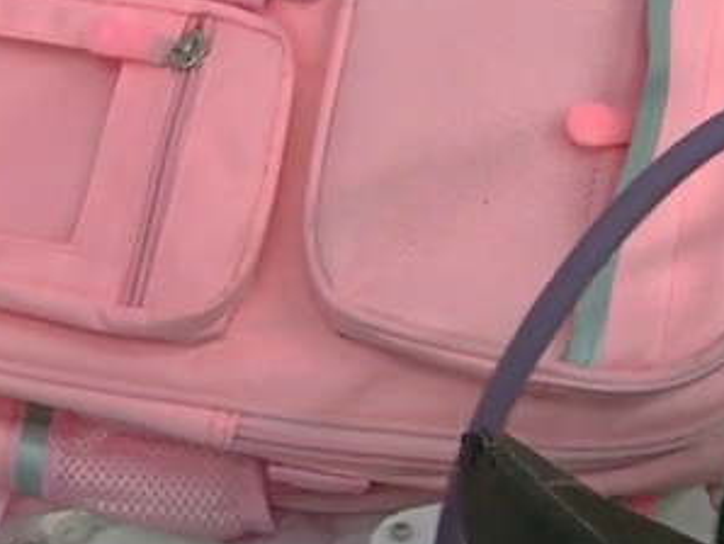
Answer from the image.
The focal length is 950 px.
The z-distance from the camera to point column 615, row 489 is 32.9 cm.
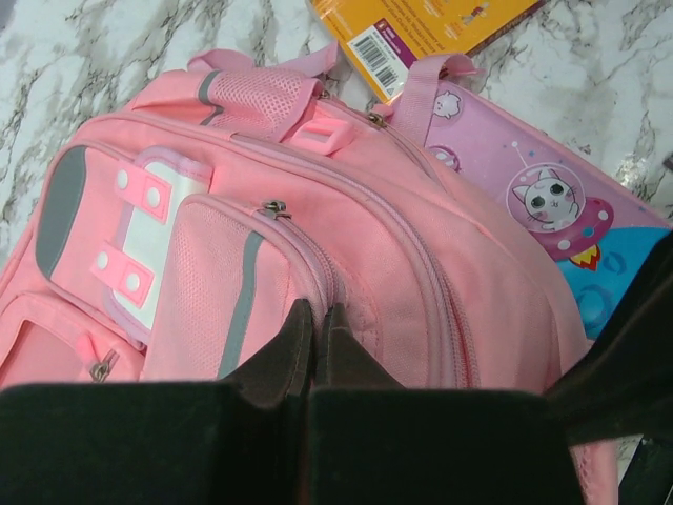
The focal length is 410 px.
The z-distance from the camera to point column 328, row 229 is 17.9 cm.
